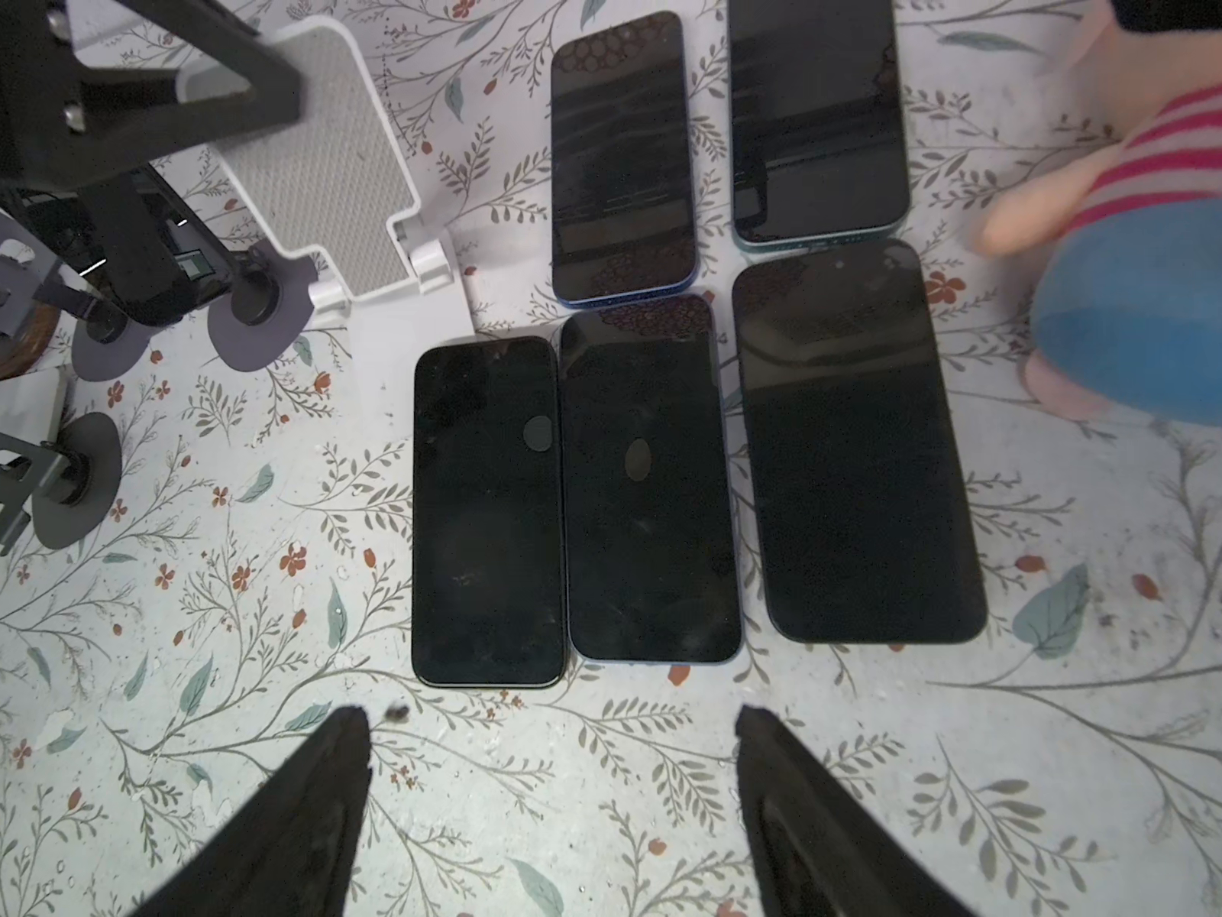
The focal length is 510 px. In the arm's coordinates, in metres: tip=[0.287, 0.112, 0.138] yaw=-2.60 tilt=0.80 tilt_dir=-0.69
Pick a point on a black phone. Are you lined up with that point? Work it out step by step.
Black phone: at (489, 638)
Going straight down, the gripper lands at: (648, 662)
Gap right in the picture ~ -0.069 m
Gap up in the picture ~ 0.008 m
Picture right, in the arm's axes = (cos(yaw), sin(yaw)) = (cos(-2.60), sin(-2.60)) = (-0.857, -0.516)
Picture up, in the arm's axes = (-sin(yaw), cos(yaw)) = (0.516, -0.857)
Move = gap right * picture right + gap up * picture up = -0.069 * (-0.857, -0.516) + 0.008 * (0.516, -0.857) = (0.063, 0.029) m
Goal = tip + move = (0.287, 0.112) + (0.063, 0.029) = (0.350, 0.141) m
Length of the move = sqrt(0.063**2 + 0.029**2) = 0.069 m
Lined up (within 0.02 m)? 0.069 >= 0.02, so no
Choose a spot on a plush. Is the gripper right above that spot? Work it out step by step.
Plush: at (1162, 303)
Going straight down, the gripper lands at: (648, 662)
Gap right in the picture ~ 0.152 m
Gap up in the picture ~ 0.094 m
Picture right, in the arm's axes = (cos(yaw), sin(yaw)) = (cos(-2.60), sin(-2.60)) = (-0.857, -0.516)
Picture up, in the arm's axes = (-sin(yaw), cos(yaw)) = (0.516, -0.857)
Move = gap right * picture right + gap up * picture up = 0.152 * (-0.857, -0.516) + 0.094 * (0.516, -0.857) = (-0.082, -0.159) m
Goal = tip + move = (0.287, 0.112) + (-0.082, -0.159) = (0.205, -0.047) m
Length of the move = sqrt((-0.082)**2 + (-0.159)**2) = 0.179 m
Lined up (within 0.02 m)? 0.179 >= 0.02, so no
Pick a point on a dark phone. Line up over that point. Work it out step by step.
Dark phone: at (820, 173)
Going straight down, the gripper lands at: (648, 662)
Gap right in the picture ~ 0.087 m
Gap up in the picture ~ 0.191 m
Picture right, in the arm's axes = (cos(yaw), sin(yaw)) = (cos(-2.60), sin(-2.60)) = (-0.857, -0.516)
Picture up, in the arm's axes = (-sin(yaw), cos(yaw)) = (0.516, -0.857)
Move = gap right * picture right + gap up * picture up = 0.087 * (-0.857, -0.516) + 0.191 * (0.516, -0.857) = (0.024, -0.209) m
Goal = tip + move = (0.287, 0.112) + (0.024, -0.209) = (0.311, -0.097) m
Length of the move = sqrt(0.024**2 + (-0.209)**2) = 0.210 m
Lined up to begin with (within 0.02 m)? 0.210 >= 0.02, so no
